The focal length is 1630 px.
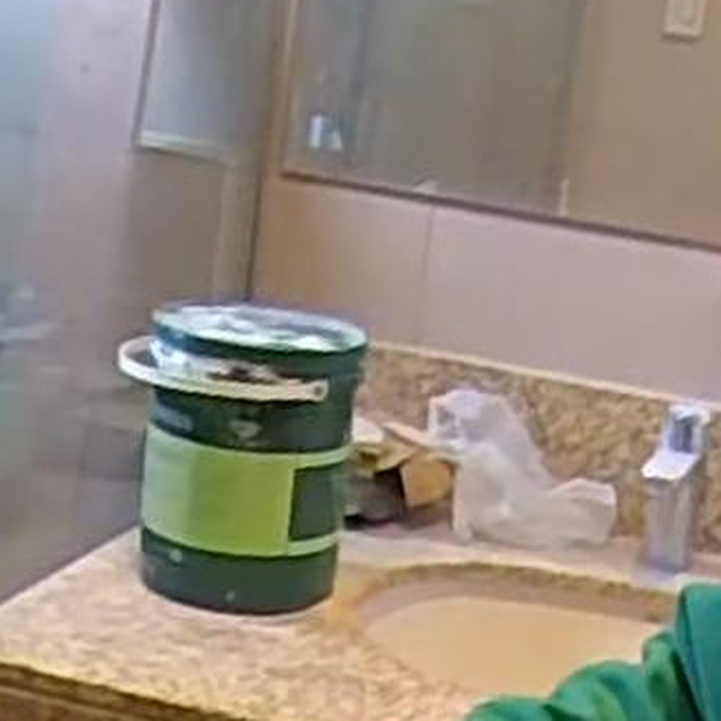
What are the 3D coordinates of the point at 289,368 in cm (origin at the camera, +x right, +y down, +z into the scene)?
(-5.8, 0.7, 135.8)

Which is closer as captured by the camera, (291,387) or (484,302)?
(291,387)

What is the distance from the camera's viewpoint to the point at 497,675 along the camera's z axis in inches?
58.59

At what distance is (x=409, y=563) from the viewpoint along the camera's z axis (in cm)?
155.7

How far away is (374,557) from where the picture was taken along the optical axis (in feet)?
5.074

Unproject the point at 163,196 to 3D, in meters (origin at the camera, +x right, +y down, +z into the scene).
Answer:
(-0.219, -0.182, 1.882)

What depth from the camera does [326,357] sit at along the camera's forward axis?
1.380 m

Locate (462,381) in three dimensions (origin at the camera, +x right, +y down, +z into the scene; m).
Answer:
(0.110, 0.023, 1.759)

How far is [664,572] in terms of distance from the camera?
1.633m

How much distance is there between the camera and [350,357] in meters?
1.387

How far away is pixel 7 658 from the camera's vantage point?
4.110ft

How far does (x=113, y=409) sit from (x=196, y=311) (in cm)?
35.4

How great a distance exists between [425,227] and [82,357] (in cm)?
42.0

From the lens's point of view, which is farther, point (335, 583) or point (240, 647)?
point (335, 583)

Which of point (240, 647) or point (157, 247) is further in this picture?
point (157, 247)

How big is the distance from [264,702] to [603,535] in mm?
551

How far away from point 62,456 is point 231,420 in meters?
0.402

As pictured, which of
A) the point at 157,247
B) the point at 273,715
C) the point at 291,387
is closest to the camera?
the point at 273,715

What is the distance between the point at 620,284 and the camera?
178.3cm

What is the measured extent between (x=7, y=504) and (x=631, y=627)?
0.610 m

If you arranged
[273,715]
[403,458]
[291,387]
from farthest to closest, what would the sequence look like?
1. [403,458]
2. [291,387]
3. [273,715]

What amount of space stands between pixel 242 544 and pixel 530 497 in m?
0.385

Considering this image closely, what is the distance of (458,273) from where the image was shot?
1.768 meters
